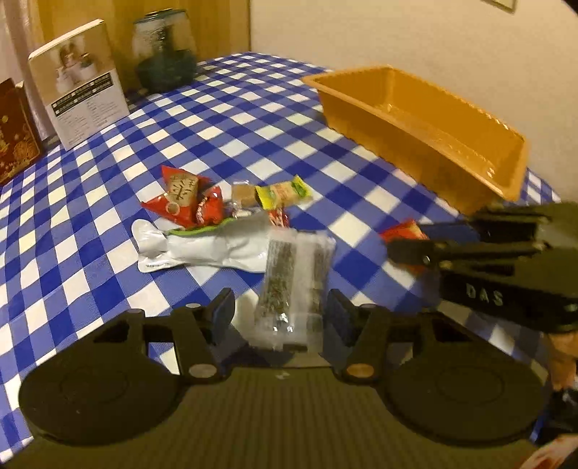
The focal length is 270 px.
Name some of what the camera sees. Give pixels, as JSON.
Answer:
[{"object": "clear crinkly seaweed pack", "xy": [292, 284]}]

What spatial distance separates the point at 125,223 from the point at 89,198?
0.260ft

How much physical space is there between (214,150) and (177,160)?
1.74 inches

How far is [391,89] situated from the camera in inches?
14.87

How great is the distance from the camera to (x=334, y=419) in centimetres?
4.4

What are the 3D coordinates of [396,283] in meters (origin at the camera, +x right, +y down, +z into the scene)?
(0.087, 0.042, 0.187)

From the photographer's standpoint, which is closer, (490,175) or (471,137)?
(490,175)

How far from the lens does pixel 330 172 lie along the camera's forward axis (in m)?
0.271

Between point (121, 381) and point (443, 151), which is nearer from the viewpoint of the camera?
point (121, 381)

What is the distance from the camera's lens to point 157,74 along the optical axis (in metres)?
0.400

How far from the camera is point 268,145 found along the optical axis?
304 millimetres

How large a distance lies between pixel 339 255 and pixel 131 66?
0.556 metres

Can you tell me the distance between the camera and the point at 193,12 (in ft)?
1.457

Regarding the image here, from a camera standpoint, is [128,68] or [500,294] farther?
[128,68]

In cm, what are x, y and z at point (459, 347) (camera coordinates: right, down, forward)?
(5.3, 3.5, 6.1)

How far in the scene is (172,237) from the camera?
0.615ft

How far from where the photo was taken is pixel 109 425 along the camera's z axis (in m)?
0.035

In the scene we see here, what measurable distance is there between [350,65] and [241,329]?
0.531 m
